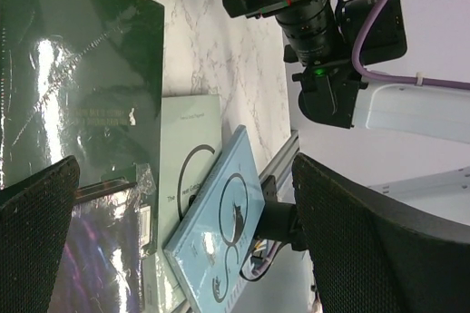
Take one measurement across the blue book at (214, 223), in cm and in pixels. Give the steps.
Physical span: about 22.7 cm
Edges: (191, 304), (243, 126)
Span in pixels = sqrt((243 - 191)^2 + (304 - 126)^2) = 185 px
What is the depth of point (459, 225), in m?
0.077
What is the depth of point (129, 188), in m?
0.216
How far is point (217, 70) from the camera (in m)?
0.487
